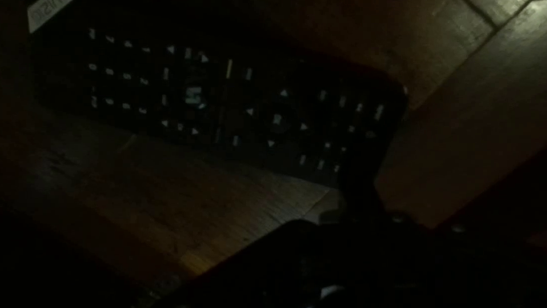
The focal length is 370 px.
Prompt: whats closer to the camera pixel (407, 212) or the remote at (180, 90)
Response: the remote at (180, 90)

